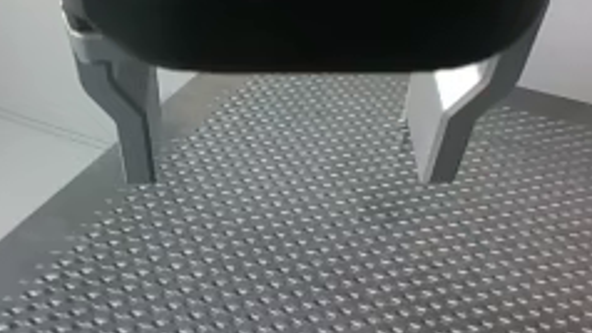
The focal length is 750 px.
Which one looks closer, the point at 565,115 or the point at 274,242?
the point at 274,242

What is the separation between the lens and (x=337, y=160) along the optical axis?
0.769 meters

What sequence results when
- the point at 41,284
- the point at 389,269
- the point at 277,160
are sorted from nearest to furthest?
the point at 41,284, the point at 389,269, the point at 277,160

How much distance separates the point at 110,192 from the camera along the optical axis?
2.239ft

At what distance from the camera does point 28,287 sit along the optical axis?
57.4 cm

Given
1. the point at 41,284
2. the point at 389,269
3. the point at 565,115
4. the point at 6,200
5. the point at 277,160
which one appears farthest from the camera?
the point at 6,200

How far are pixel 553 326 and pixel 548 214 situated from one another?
0.488 ft

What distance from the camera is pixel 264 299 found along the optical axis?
1.948 feet

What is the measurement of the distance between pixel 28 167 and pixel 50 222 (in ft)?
4.363

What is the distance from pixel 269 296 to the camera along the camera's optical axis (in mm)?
596

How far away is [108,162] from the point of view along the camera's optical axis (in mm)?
721

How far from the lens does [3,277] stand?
22.78 inches

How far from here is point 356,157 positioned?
0.775 meters

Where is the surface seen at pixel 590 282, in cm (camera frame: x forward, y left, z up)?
(65.6, -24.3, -9.5)

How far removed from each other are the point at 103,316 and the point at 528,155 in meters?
0.480

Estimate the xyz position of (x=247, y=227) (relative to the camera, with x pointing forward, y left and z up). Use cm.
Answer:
(66.5, 4.3, -5.4)

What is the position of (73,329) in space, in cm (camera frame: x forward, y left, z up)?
(54.4, 16.2, -11.9)

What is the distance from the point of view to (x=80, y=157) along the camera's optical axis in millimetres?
1947

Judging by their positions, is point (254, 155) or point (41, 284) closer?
point (41, 284)

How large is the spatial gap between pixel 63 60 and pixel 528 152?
1.353m

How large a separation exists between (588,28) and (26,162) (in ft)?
4.388

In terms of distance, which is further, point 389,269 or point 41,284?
point 389,269

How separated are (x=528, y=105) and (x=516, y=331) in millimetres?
383
